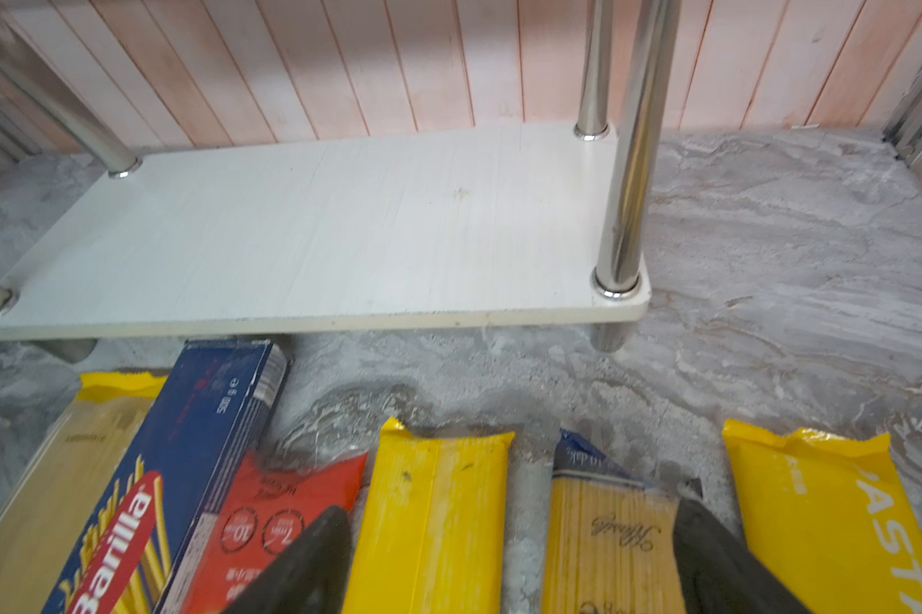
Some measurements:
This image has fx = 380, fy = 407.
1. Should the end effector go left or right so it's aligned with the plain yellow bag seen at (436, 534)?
Left.
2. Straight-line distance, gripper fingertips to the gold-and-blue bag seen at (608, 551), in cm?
Roughly 13.7 cm.
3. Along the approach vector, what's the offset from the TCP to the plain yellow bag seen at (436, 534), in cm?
Roughly 7.5 cm.
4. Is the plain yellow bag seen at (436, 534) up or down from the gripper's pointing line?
Down.
